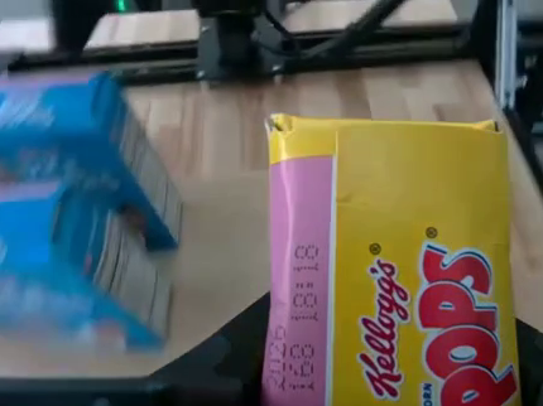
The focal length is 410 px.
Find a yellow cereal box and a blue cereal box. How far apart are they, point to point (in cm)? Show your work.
Yellow cereal box: at (390, 366), depth ≈ 6.1 cm
Blue cereal box: at (43, 266), depth ≈ 15.9 cm
Gap in the image plane ≈ 12.3 cm
Depth gap = 15.9 - 6.1 = 9.8 cm
Total distance = √(gap in the image plane² + depth gap²) = √(12.3² + 9.8²) = 15.7 cm
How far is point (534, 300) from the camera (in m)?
0.43
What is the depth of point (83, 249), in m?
0.17
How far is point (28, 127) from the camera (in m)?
0.20
